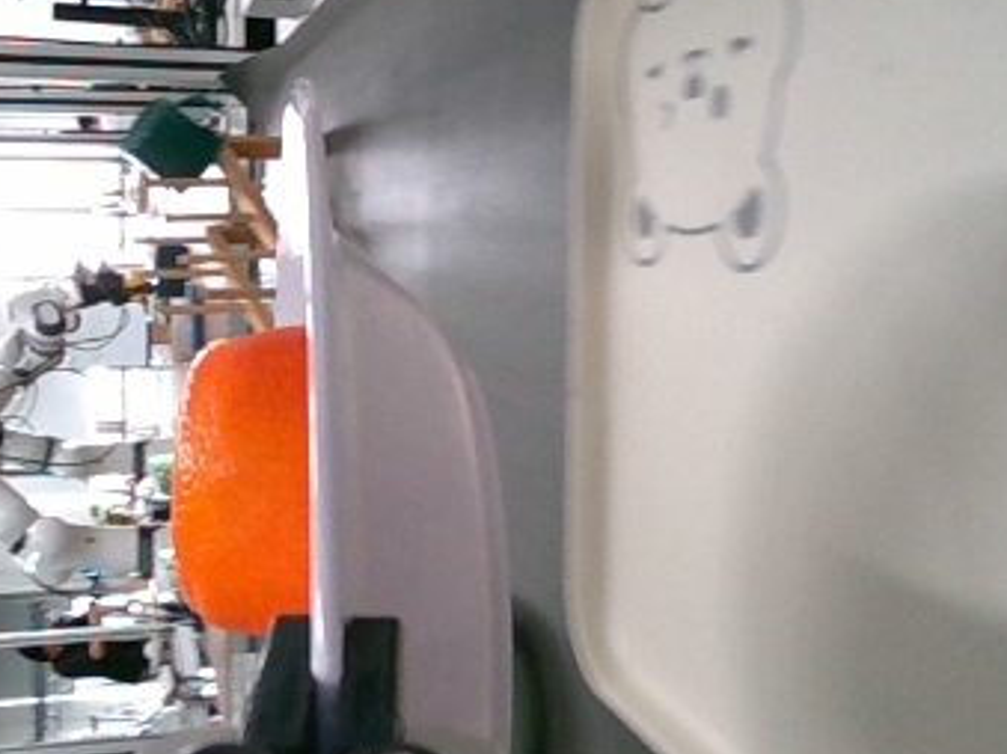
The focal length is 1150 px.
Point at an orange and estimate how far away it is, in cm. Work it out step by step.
Pixel: (239, 520)
Opposite edges: (240, 339), (240, 630)
Apparent size = 630 − 339 = 291 px
Actual size ≈ 5.5 cm
Distance from the camera = focal length × actual size ÷ apparent size = 1150 × 5.5 ÷ 291 = 21.7 cm
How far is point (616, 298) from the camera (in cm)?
43.0
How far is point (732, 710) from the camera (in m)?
0.349
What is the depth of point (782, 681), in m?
0.320
